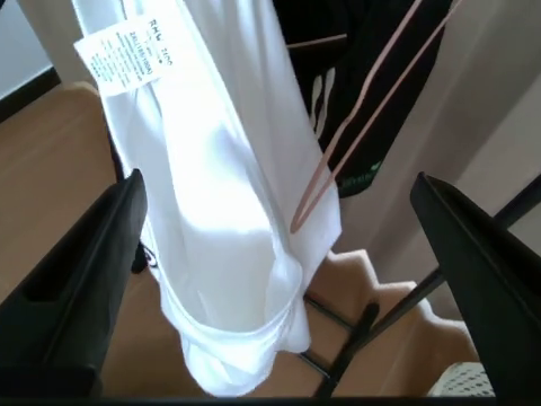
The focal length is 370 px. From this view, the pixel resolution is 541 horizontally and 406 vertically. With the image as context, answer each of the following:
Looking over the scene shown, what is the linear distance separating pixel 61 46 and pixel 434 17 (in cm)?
148.3

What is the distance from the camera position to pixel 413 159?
819 mm

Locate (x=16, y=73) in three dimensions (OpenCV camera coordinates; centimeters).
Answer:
(-105.0, -53.3, 145.3)

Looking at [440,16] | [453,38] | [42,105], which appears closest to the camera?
[440,16]

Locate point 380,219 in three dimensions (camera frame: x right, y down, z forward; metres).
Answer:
(0.309, 0.045, 1.055)

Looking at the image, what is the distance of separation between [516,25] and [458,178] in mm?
319

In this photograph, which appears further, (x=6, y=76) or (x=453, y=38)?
(x=6, y=76)

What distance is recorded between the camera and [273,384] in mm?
1119

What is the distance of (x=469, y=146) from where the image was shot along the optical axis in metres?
0.700

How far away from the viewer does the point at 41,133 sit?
1.480 metres

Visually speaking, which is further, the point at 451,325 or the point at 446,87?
the point at 451,325

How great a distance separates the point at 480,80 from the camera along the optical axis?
23.82 inches

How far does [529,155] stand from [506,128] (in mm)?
67

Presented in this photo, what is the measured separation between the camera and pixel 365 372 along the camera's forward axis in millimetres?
1158

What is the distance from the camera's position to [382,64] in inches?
18.96

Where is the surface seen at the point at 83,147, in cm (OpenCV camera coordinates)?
(-77.7, -23.3, 148.7)

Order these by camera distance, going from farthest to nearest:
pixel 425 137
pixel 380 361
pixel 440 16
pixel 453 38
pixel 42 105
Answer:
pixel 42 105
pixel 380 361
pixel 425 137
pixel 453 38
pixel 440 16

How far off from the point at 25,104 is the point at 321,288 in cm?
145.4

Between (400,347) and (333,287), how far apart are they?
283mm

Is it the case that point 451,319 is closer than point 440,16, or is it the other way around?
point 440,16

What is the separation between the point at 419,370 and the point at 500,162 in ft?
2.545

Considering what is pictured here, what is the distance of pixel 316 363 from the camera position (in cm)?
114.8

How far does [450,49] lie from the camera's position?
1.963 ft
